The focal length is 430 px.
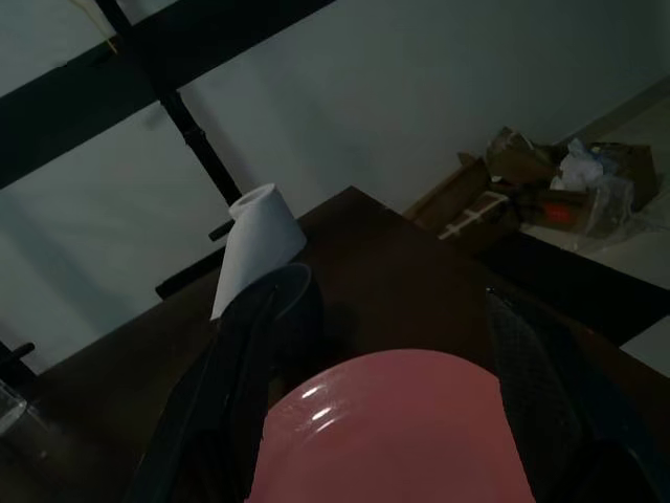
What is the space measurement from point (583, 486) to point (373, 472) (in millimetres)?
175

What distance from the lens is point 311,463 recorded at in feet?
0.83

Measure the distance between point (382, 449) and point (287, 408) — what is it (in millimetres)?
77

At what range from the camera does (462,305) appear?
1.050 feet

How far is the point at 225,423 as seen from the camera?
0.226 feet

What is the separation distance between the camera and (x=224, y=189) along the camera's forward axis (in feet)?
4.39

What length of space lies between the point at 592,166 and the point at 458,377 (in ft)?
4.48

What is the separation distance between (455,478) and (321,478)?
8.1cm

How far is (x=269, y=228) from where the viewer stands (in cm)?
54.0

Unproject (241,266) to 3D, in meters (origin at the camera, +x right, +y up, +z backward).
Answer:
(-0.116, -0.026, -0.529)

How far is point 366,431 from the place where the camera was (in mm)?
254

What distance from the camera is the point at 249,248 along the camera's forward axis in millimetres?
530

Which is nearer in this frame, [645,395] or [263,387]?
[263,387]

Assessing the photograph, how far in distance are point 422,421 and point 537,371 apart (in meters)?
0.17

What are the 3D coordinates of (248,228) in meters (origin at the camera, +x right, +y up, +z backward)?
(-0.106, 0.021, -0.525)

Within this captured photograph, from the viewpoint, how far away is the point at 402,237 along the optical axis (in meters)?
0.47

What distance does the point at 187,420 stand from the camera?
0.224 feet

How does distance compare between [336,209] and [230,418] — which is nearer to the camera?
[230,418]

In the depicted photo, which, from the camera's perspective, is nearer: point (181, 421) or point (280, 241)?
point (181, 421)

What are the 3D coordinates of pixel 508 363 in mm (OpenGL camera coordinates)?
(37, -25, -90)

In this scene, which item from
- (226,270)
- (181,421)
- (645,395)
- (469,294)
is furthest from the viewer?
(226,270)

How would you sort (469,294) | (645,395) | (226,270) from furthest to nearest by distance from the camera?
(226,270) > (469,294) > (645,395)

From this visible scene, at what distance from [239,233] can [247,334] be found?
46.4 cm
